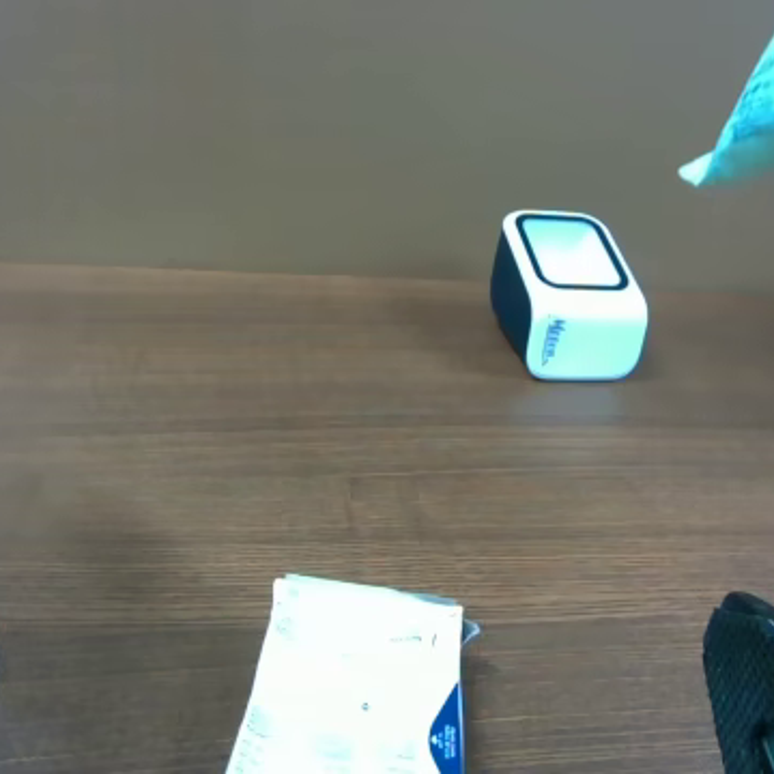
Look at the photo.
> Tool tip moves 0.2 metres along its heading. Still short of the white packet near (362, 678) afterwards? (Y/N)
N
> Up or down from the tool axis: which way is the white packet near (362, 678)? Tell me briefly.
The gripper should go down.
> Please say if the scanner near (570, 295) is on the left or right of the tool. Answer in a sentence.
To reach the scanner near (570, 295), the hand has to go right.
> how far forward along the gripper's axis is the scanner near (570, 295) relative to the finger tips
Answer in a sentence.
The approach depth from the fingertips to the scanner near (570, 295) is about 39.3 centimetres.
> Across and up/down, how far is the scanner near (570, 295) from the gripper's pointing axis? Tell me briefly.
Shift 15.1 centimetres right and 8.3 centimetres down.
